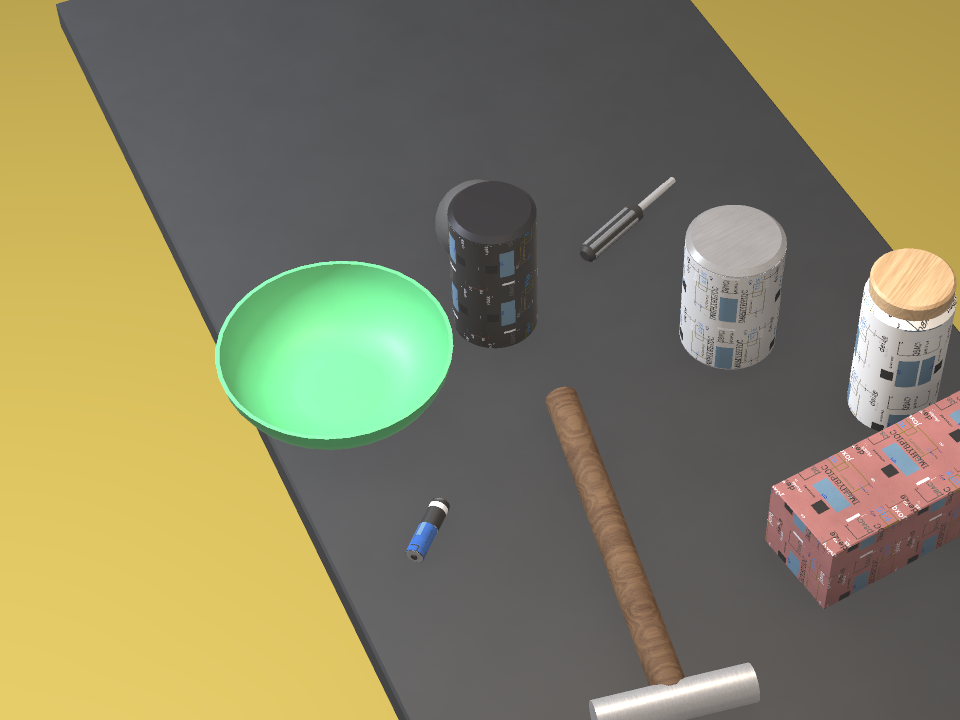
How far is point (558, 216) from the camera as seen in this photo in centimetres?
171.6

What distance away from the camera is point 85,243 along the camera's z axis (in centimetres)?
283.8

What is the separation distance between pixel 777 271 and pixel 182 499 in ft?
3.893

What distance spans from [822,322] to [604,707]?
1.326ft

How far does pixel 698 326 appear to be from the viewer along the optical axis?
5.172 feet

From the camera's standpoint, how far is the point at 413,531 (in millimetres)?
1510

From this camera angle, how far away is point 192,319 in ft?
8.994

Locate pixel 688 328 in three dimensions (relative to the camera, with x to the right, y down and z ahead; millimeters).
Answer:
(157, -24, 1591)

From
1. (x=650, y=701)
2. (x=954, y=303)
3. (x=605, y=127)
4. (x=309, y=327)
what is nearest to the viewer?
(x=650, y=701)

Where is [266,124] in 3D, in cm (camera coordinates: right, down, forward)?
(-18.2, -20.1, 179.9)

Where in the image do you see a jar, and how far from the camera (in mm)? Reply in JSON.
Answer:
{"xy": [901, 337], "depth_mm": 1471}

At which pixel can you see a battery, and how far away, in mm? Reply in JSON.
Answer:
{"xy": [427, 529], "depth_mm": 1494}

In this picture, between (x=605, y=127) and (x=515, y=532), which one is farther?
(x=605, y=127)

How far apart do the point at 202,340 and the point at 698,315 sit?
126.1cm

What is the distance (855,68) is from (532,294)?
1.559 metres

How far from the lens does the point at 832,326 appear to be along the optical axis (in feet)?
5.343

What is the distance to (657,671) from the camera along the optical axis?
1399mm

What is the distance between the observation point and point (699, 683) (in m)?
1.389

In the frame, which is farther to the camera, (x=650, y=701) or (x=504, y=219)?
(x=504, y=219)
